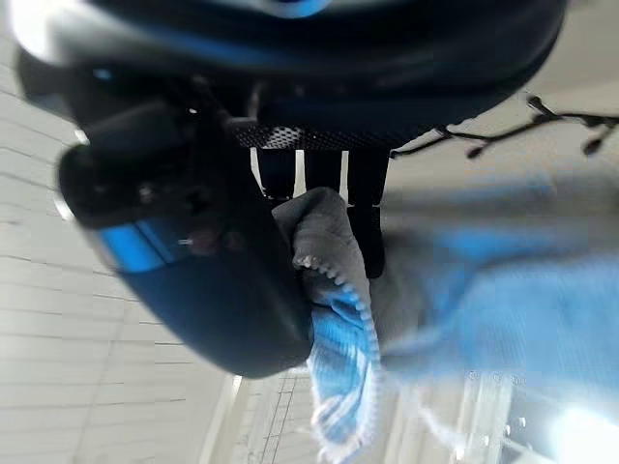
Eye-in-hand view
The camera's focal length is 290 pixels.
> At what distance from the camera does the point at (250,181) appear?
74 millimeters
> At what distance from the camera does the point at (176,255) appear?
69 millimeters
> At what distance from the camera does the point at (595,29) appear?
143 millimeters
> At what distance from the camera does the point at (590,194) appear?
163 millimeters
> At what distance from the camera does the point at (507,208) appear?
173 millimeters
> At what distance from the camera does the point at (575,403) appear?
106 millimeters
